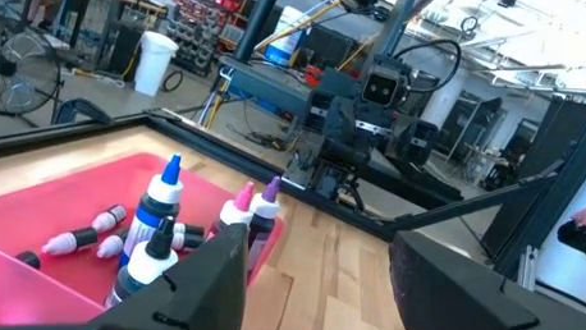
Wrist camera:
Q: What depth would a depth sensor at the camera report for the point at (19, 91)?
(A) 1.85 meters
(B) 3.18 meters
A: (A)
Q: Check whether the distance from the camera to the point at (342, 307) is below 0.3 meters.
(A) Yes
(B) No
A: (B)
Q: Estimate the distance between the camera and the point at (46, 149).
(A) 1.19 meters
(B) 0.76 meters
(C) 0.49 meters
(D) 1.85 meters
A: (C)
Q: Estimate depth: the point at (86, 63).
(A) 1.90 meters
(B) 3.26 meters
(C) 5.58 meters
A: (B)
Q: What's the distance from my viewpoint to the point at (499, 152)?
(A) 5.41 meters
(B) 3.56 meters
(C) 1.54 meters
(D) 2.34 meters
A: (B)
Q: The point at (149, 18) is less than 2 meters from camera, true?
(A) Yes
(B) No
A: (B)
